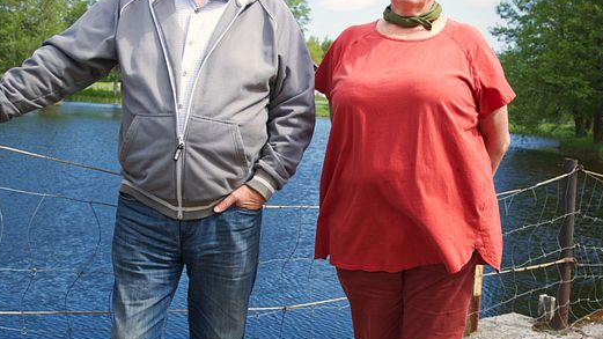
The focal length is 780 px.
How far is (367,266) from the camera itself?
2406 mm

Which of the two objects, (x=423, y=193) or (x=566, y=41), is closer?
(x=423, y=193)

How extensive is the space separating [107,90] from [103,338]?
158 feet

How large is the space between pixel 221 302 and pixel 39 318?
6.25m

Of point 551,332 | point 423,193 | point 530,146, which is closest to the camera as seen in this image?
point 423,193

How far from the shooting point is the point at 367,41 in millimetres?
2509

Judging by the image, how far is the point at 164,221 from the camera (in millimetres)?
2501

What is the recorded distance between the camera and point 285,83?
2.61m

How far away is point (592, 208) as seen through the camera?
16170mm

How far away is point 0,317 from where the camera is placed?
7996 mm

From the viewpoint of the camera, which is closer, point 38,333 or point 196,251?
point 196,251

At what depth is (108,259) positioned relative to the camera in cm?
1075

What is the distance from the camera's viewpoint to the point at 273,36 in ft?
8.39

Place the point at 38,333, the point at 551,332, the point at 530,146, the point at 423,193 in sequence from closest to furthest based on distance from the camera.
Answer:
the point at 423,193
the point at 551,332
the point at 38,333
the point at 530,146

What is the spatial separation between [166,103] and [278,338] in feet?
18.3

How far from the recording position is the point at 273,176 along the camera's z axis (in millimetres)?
2548

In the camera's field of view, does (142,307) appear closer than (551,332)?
Yes

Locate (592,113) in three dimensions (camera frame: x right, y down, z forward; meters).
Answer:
(11.41, -2.18, 29.89)

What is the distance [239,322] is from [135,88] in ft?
2.69

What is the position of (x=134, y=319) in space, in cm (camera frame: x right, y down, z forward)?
(-51, 47, 249)

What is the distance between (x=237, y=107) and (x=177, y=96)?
187mm

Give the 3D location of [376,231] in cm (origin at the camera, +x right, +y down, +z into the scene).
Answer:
(23, 19, 239)

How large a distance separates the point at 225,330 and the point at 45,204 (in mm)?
11327
